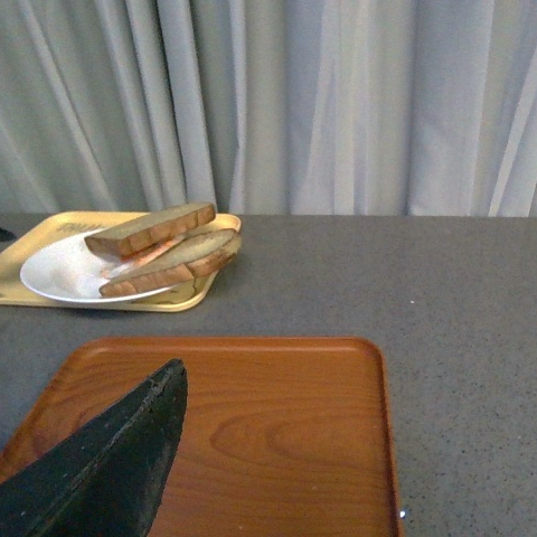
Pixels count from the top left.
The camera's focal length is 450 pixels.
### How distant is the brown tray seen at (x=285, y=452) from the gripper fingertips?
Looks like 11.0 in.

